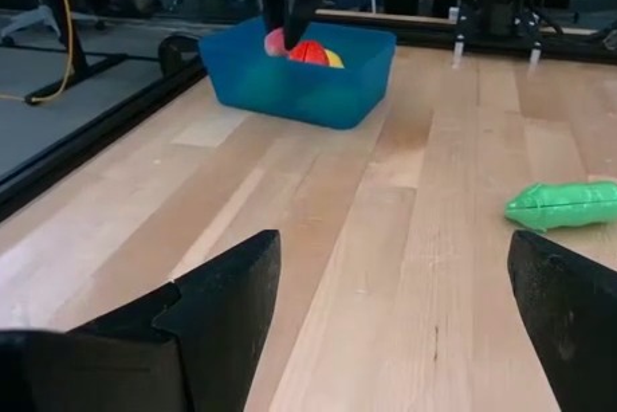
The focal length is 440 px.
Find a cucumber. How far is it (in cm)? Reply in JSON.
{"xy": [549, 206], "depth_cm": 30.0}
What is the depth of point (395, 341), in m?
0.233
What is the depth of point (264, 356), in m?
0.225
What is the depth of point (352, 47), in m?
0.498
